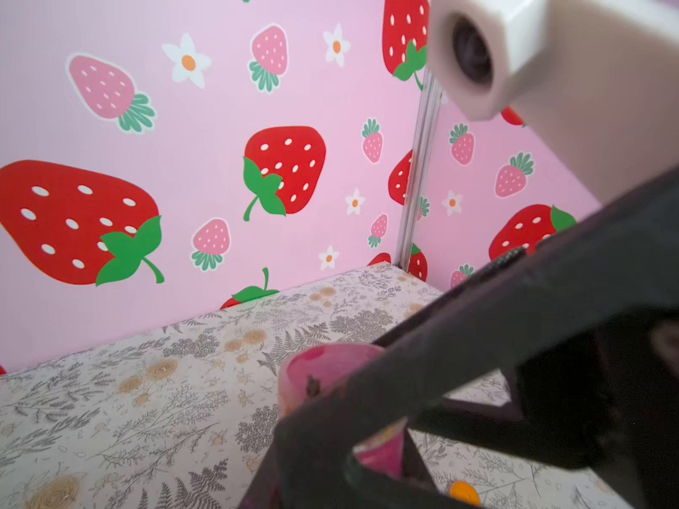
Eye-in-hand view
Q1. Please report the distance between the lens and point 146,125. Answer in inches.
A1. About 18 inches from the camera.

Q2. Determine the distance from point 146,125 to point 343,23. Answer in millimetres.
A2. Roughly 401 millimetres.

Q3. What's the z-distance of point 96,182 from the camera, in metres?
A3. Around 0.45 metres.

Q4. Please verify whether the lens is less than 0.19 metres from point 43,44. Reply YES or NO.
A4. NO.

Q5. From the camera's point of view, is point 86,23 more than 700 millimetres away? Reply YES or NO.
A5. NO.

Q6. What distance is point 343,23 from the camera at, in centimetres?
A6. 57 centimetres, roughly.

